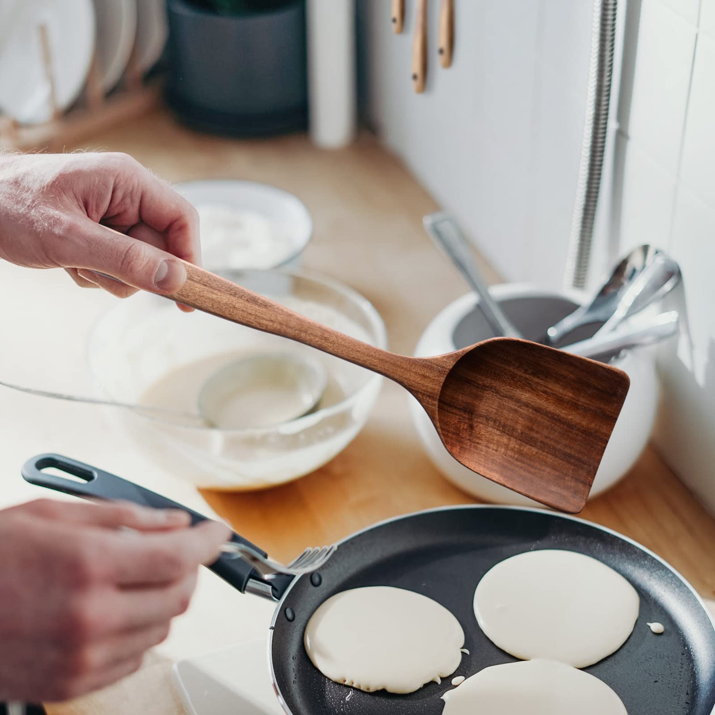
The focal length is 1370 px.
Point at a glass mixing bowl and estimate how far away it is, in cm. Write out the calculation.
Position in the image: (212, 345)
Edge pixels: (94, 380), (379, 382)
Size in pixels = sqrt((379 - 94)**2 + (382 - 380)**2) = 285 px
Real size ~ 22.3 cm
Depth = focal length * real size / size in pixels = 1370 * 22.3 / 285 = 107.2 cm
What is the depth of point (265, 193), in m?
1.298
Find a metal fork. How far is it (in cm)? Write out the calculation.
Position in the image: (291, 568)
Edge pixels: (221, 550), (325, 561)
Size in pixels = sqrt((325 - 221)**2 + (561 - 550)**2) = 105 px
Real size ~ 6.8 cm
Depth = focal length * real size / size in pixels = 1370 * 6.8 / 105 = 88.7 cm
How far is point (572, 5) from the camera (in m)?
1.042
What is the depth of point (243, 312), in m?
0.845
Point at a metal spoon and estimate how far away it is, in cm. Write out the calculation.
Position in the image: (623, 292)
Edge pixels: (545, 343), (673, 260)
Size in pixels = sqrt((673 - 545)**2 + (343 - 260)**2) = 153 px
Real size ~ 11.1 cm
Depth = focal length * real size / size in pixels = 1370 * 11.1 / 153 = 99.4 cm
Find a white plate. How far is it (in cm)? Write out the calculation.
Position in the image: (256, 203)
Edge pixels: (176, 188), (309, 239)
Size in pixels = sqrt((309 - 176)**2 + (239 - 188)**2) = 142 px
Real size ~ 13.4 cm
Depth = focal length * real size / size in pixels = 1370 * 13.4 / 142 = 129.3 cm
